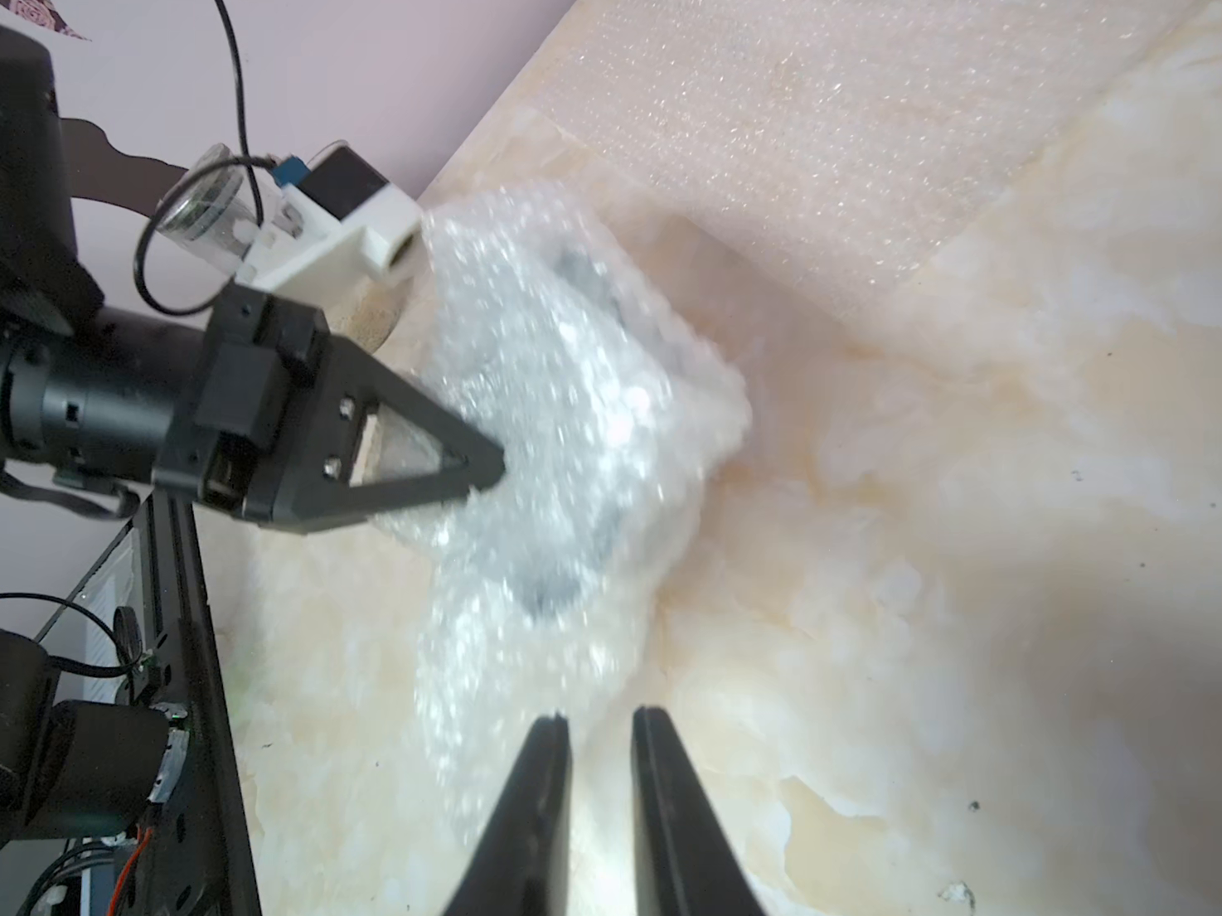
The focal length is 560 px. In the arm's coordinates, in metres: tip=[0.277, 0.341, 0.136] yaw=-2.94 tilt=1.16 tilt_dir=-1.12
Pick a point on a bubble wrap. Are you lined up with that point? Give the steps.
Bubble wrap: pixel (566, 359)
Spot straight below the gripper: (792, 809)
Gap right in the image ≈ -0.024 m
Gap up in the image ≈ 0.109 m
Image right, in the arm's axes = (cos(yaw), sin(yaw)) = (cos(-2.94), sin(-2.94)) = (-0.980, -0.200)
Image up, in the arm's axes = (-sin(yaw), cos(yaw)) = (0.200, -0.980)
Move = gap right × image right + gap up × image up = -0.024 × (-0.980, -0.200) + 0.109 × (0.200, -0.980) = (0.045, -0.102) m
New position = tip + move = (0.277, 0.341) + (0.045, -0.102) = (0.322, 0.239) m
Length of the move = √(0.045² + (-0.102)²) = 0.111 m
Lined up (within 0.02 m)? 0.111 ≥ 0.02, so no
